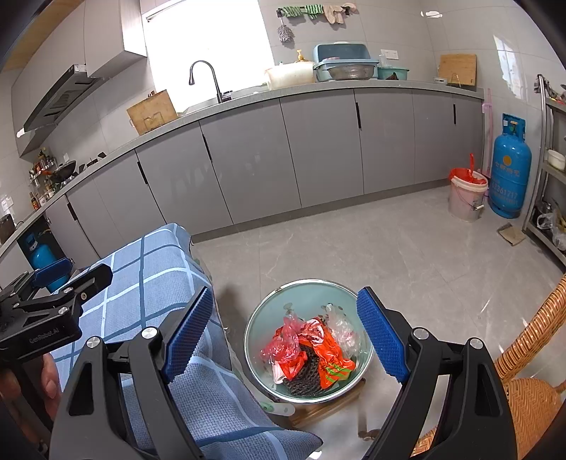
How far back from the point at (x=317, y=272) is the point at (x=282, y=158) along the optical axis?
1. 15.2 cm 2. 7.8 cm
1
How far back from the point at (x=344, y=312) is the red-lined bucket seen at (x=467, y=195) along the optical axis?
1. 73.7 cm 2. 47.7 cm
2
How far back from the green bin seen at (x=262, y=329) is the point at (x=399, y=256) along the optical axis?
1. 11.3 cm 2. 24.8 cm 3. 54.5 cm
3
